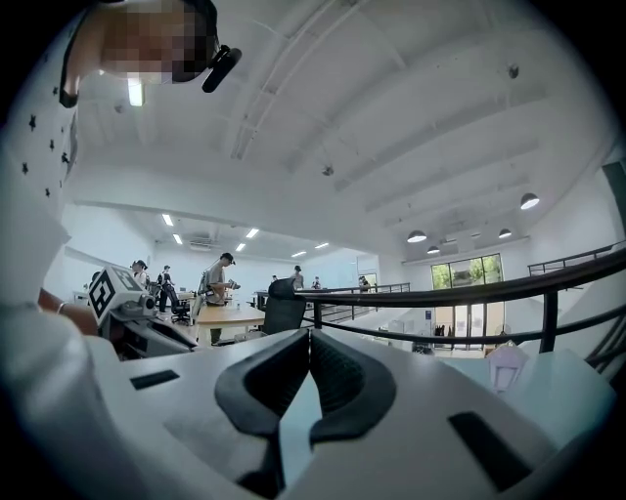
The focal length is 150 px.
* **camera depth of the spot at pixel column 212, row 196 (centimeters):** 201
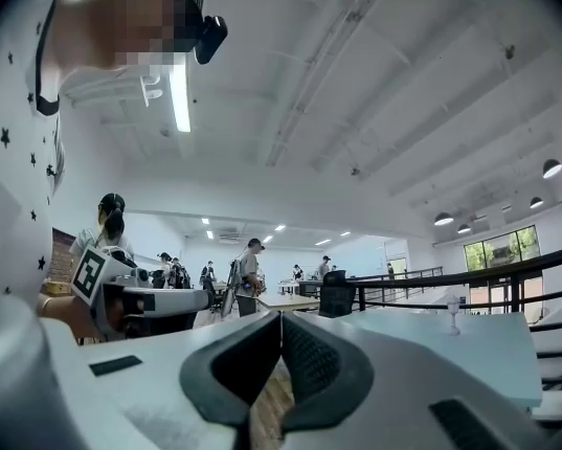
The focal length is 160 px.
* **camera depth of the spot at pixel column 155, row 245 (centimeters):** 390
